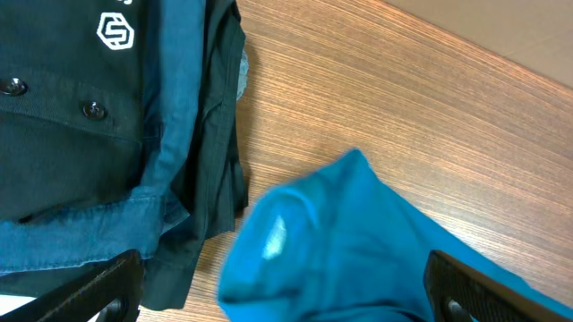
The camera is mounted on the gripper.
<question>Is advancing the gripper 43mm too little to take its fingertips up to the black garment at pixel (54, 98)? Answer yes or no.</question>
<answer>yes</answer>
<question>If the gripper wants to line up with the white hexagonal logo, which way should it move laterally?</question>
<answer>left</answer>
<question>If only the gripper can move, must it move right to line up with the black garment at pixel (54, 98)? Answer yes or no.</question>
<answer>no</answer>
